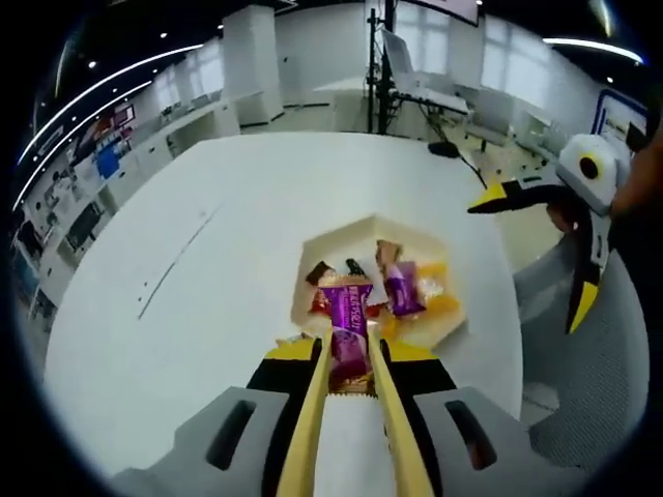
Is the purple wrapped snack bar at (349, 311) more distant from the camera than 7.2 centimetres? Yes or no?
Yes.
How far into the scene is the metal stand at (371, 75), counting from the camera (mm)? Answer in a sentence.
The camera sees the metal stand at (371, 75) at a depth of 1238 millimetres.
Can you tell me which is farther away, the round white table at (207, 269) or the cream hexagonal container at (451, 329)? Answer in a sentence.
When the round white table at (207, 269) and the cream hexagonal container at (451, 329) are compared by camera distance, the farther is the round white table.
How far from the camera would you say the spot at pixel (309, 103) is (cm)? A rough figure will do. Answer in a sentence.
In camera coordinates, the spot at pixel (309, 103) has a depth of 386 centimetres.
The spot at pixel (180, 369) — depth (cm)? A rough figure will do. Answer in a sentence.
From the lens, the spot at pixel (180, 369) is about 19 centimetres away.
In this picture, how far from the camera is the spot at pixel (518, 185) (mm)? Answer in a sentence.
The distance from the camera to the spot at pixel (518, 185) is 177 millimetres.
